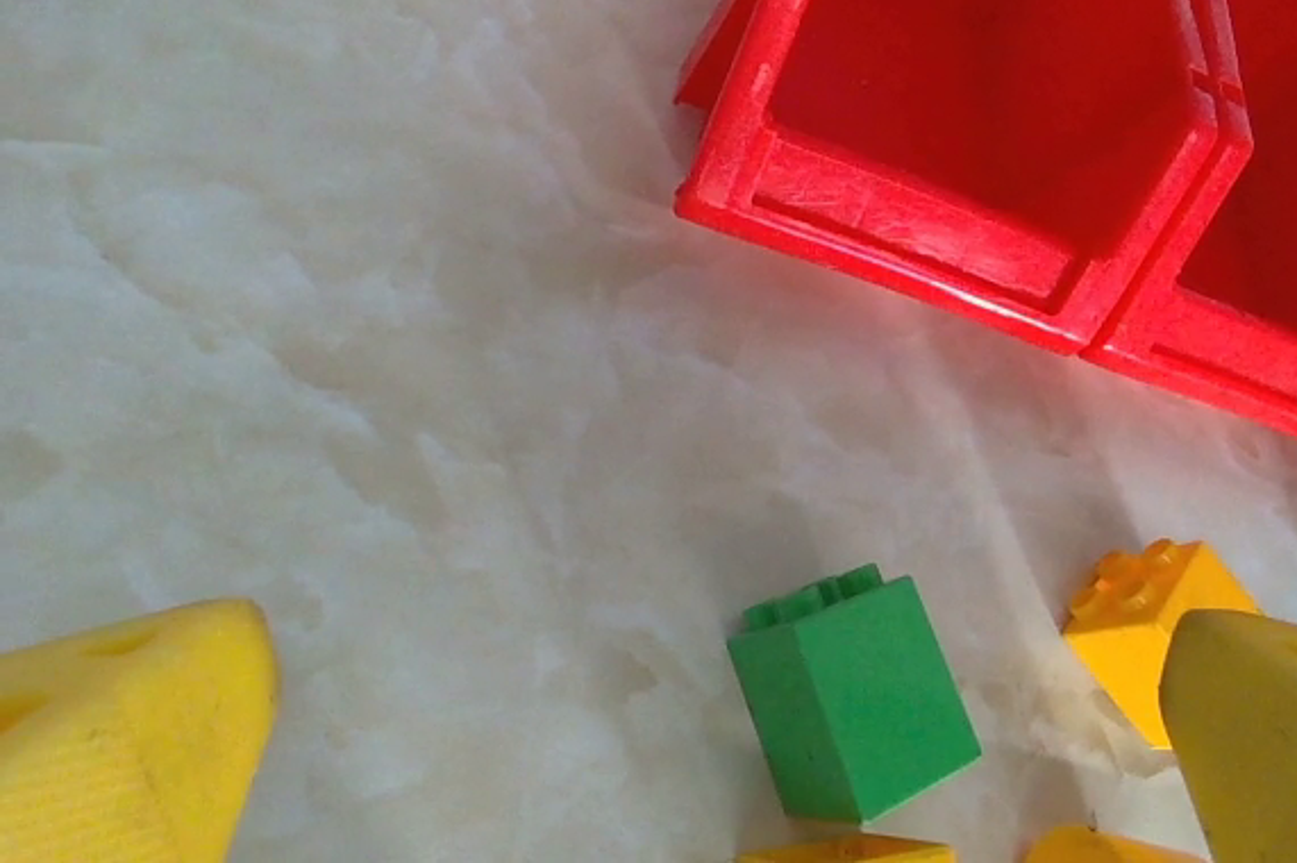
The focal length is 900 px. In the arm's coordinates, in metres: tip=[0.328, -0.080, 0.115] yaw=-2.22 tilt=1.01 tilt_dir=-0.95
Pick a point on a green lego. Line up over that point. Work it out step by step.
Green lego: at (852, 693)
Spot straight below the gripper: (492, 714)
Error right in the image ≈ 0.062 m
Error up in the image ≈ 0.004 m
Image right, in the arm's axes = (cos(yaw), sin(yaw)) = (cos(-2.22), sin(-2.22)) = (-0.605, -0.797)
Image up, in the arm's axes = (-sin(yaw), cos(yaw)) = (0.797, -0.605)
Move = error right · image right + error up · image up = 0.062 · (-0.605, -0.797) + 0.004 · (0.797, -0.605) = (-0.034, -0.052) m
Target = tip + move = (0.328, -0.080) + (-0.034, -0.052) = (0.294, -0.132) m
Distance to move = √((-0.034)² + (-0.052)²) = 0.062 m
Lined up before moving (within 0.02 m)? 0.062 ≥ 0.02, so no
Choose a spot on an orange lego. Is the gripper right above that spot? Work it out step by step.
Orange lego: at (1155, 609)
Spot straight below the gripper: (492, 714)
Error right in the image ≈ 0.149 m
Error up in the image ≈ 0.027 m
Image right, in the arm's axes = (cos(yaw), sin(yaw)) = (cos(-2.22), sin(-2.22)) = (-0.605, -0.797)
Image up, in the arm's axes = (-sin(yaw), cos(yaw)) = (0.797, -0.605)
Move = error right · image right + error up · image up = 0.149 · (-0.605, -0.797) + 0.027 · (0.797, -0.605) = (-0.069, -0.135) m
Target = tip + move = (0.328, -0.080) + (-0.069, -0.135) = (0.259, -0.215) m
Distance to move = √((-0.069)² + (-0.135)²) = 0.152 m
Lined up (within 0.02 m)? 0.152 ≥ 0.02, so no
